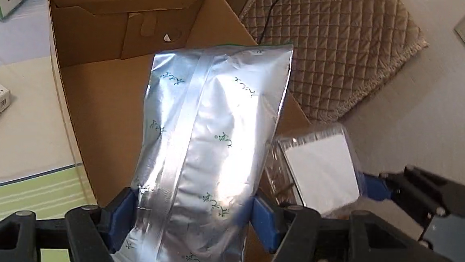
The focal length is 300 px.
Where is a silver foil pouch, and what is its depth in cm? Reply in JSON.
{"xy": [211, 106], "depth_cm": 14.5}
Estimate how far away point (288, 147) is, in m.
0.21
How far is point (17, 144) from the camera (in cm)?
31.3
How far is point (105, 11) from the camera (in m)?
0.33
